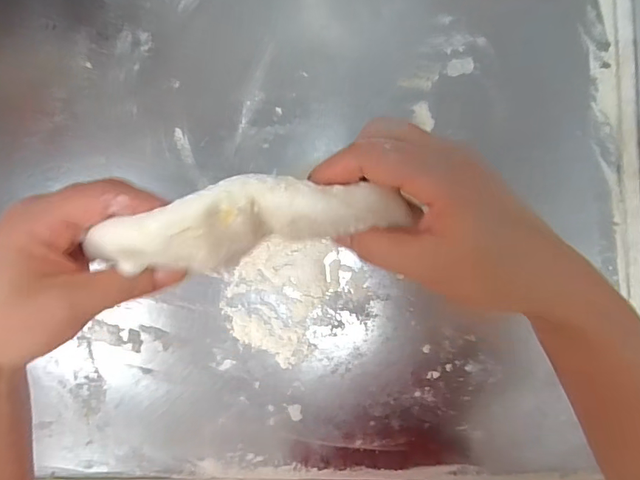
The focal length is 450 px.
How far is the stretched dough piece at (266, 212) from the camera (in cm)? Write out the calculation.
Edges: (89, 258), (382, 186)
True size ≈ 14.1 cm
Apparent size = √((382 − 89)² + (258 − 186)²) = 302 px
Distance from the camera = focal length × true size / apparent size = 450 × 14.1 / 302 = 21.0 cm
